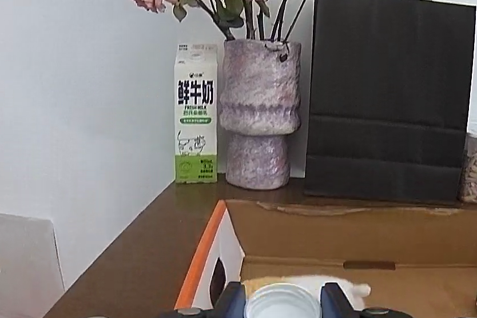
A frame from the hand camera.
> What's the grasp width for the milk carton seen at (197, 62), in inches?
Approximately 2.8 inches.
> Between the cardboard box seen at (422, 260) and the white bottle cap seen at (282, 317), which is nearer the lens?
The white bottle cap.
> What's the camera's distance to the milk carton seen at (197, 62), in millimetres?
Approximately 683 millimetres.
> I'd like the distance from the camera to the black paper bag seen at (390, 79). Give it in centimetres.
Approximately 65.0 centimetres.
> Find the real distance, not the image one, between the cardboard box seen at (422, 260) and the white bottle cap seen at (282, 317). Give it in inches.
Approximately 14.9 inches.
